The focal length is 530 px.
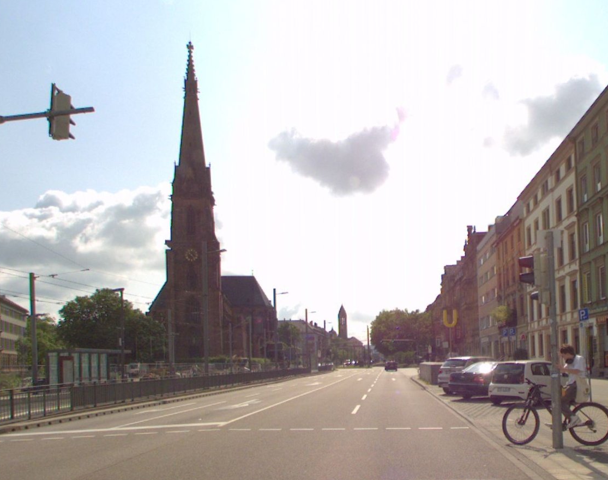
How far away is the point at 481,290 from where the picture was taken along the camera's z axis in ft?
236

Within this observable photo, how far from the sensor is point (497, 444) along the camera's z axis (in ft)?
27.1

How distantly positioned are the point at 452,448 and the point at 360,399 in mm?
12807

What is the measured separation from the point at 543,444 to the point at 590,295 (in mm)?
30301

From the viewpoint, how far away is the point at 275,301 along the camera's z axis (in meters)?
52.9

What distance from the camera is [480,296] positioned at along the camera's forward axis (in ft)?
243

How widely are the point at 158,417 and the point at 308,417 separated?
5480 millimetres

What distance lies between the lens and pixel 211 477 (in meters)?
6.64

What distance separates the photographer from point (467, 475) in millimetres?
6094

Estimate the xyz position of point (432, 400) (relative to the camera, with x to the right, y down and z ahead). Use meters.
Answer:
(4.87, 5.88, 18.76)

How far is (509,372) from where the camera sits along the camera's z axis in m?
15.7

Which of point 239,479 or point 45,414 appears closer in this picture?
point 239,479

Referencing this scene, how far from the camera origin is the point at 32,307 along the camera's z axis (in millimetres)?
34781

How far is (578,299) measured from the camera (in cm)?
3501

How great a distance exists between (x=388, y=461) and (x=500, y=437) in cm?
311

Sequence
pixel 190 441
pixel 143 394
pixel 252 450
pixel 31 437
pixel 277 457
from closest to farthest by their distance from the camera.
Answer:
1. pixel 277 457
2. pixel 252 450
3. pixel 190 441
4. pixel 31 437
5. pixel 143 394

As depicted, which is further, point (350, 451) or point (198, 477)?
point (350, 451)

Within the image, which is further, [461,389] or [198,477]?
[461,389]

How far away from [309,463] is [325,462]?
23 cm

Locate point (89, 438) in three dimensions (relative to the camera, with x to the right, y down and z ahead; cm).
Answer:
(-461, 432, 1195)

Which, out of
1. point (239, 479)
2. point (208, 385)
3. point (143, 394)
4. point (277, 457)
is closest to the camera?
point (239, 479)

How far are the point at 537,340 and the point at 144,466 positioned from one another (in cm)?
4461

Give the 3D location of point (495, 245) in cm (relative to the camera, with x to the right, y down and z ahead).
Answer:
(2308, 39, 6169)
